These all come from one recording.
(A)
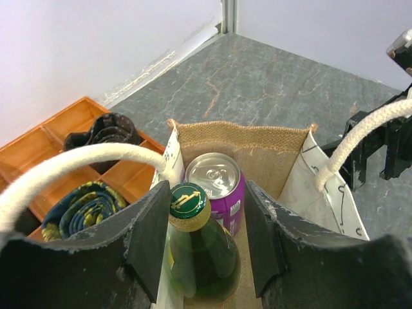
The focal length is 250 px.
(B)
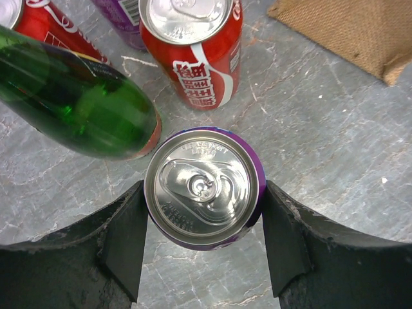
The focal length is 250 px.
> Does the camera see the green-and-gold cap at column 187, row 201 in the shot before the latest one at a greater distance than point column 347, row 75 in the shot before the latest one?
No.
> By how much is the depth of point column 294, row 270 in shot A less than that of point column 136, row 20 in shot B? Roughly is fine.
145 millimetres.
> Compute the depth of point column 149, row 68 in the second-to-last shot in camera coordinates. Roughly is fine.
546 millimetres.
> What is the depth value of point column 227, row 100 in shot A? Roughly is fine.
491 millimetres.
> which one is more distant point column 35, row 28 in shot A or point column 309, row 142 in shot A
Point column 35, row 28 in shot A.
